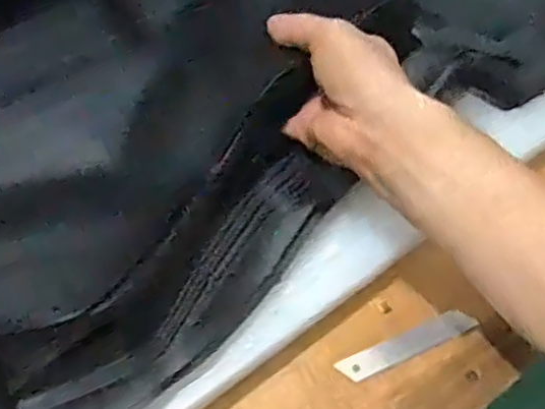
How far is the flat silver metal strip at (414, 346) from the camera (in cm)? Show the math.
Opposite edges: (343, 374), (468, 316)
Real span: about 9.4 cm
Span in pixels = sqrt((468 - 343)^2 + (374 - 316)^2) = 138 px
Focal length: about 690 px
Depth = focal length * real span / span in pixels = 690 * 9.4 / 138 = 47.0 cm
